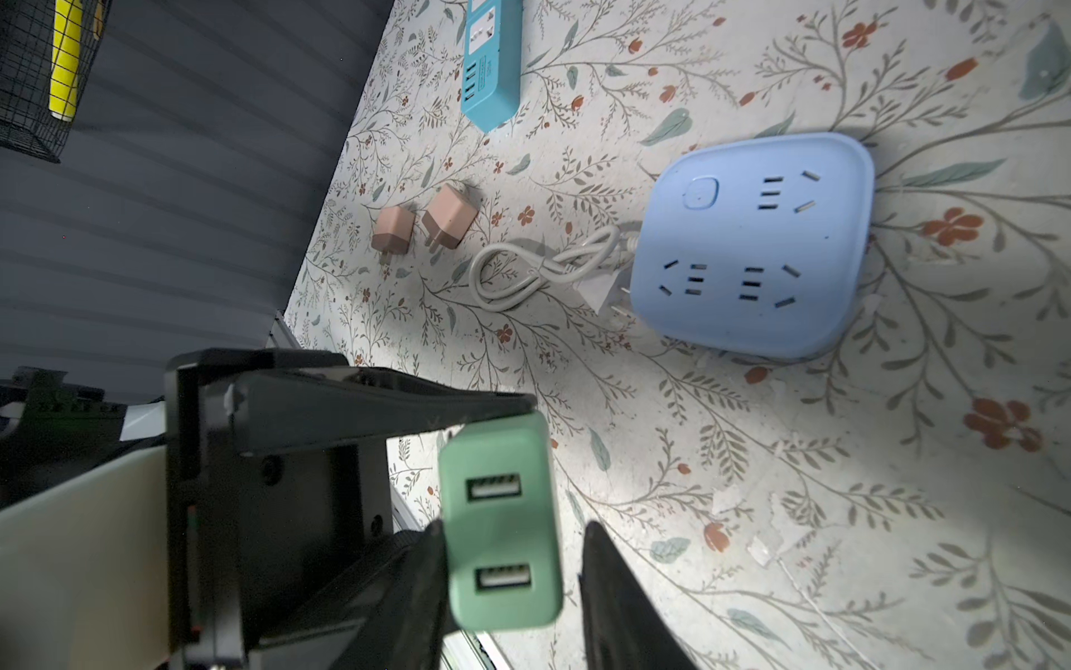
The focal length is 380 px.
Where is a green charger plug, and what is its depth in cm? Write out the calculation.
Location: (496, 484)
Edge pixels: (443, 527), (555, 517)
Size in pixels = √((555 - 443)² + (527 - 517)²) = 112 px
Actual size ≈ 2.5 cm
Depth = focal length × actual size / size in pixels = 380 × 2.5 / 112 = 8.5 cm
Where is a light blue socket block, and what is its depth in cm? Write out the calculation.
Location: (753, 235)
Edge pixels: (731, 350), (772, 137)
Size in pixels = √((772 - 731)² + (350 - 137)²) = 217 px
Actual size ≈ 9.9 cm
Depth = focal length × actual size / size in pixels = 380 × 9.9 / 217 = 17.3 cm
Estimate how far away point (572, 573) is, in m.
0.236
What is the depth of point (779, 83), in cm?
21.2
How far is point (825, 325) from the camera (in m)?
0.156
